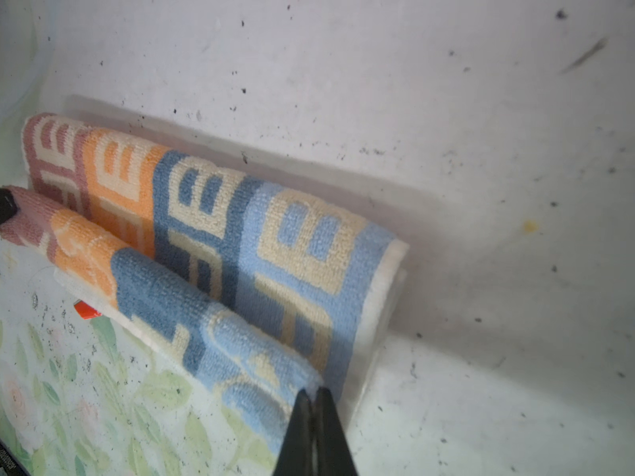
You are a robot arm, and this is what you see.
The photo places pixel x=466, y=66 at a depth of 9.8 cm.
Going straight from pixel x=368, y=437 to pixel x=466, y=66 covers 15.3 cm.
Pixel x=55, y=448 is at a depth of 28.6 cm.
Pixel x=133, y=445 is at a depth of 21.6 cm.
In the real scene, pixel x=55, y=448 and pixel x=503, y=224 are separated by 46.9 cm, point to point.
